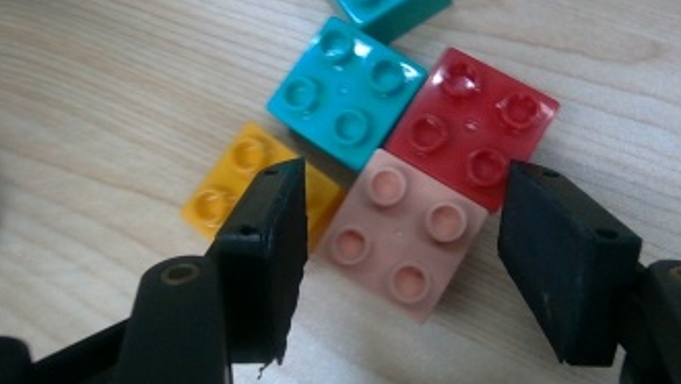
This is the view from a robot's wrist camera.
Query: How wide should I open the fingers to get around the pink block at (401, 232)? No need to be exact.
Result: 3 centimeters
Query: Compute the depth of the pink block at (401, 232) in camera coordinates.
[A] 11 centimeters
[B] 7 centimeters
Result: [A] 11 centimeters
